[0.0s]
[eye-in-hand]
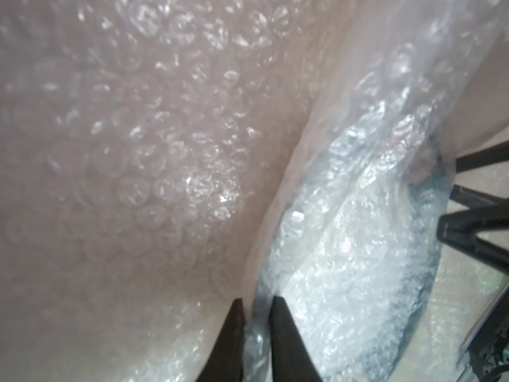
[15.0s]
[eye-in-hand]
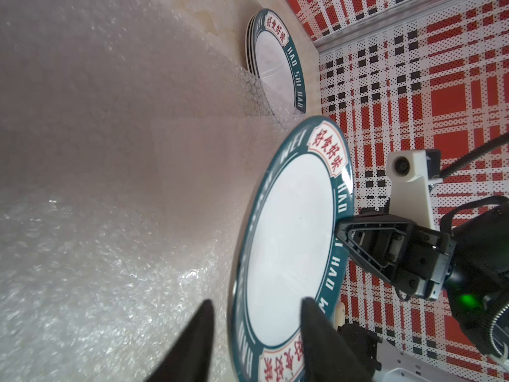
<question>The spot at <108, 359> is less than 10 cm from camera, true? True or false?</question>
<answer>False</answer>
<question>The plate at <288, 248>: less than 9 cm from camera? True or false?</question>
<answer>False</answer>
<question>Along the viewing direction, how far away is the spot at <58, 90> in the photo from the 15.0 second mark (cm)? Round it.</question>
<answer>I'd say 16 cm.</answer>
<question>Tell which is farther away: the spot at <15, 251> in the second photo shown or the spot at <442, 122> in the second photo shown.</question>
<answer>That's the spot at <442, 122> in the second photo shown.</answer>
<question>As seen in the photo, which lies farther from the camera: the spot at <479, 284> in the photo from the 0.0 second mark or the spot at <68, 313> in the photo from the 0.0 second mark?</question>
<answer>The spot at <479, 284> in the photo from the 0.0 second mark is the farther one.</answer>
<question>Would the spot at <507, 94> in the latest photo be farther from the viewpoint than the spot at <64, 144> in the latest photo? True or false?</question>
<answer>True</answer>
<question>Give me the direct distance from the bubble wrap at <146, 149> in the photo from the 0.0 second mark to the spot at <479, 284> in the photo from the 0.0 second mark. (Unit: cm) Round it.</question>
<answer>Just about 35 cm.</answer>
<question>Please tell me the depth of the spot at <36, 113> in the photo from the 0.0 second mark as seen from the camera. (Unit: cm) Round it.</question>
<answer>Approximately 7 cm.</answer>
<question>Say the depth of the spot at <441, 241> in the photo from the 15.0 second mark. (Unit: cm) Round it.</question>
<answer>It's 21 cm away.</answer>
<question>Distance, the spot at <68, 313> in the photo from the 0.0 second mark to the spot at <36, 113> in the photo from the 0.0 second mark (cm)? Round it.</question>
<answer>The distance is about 7 cm.</answer>
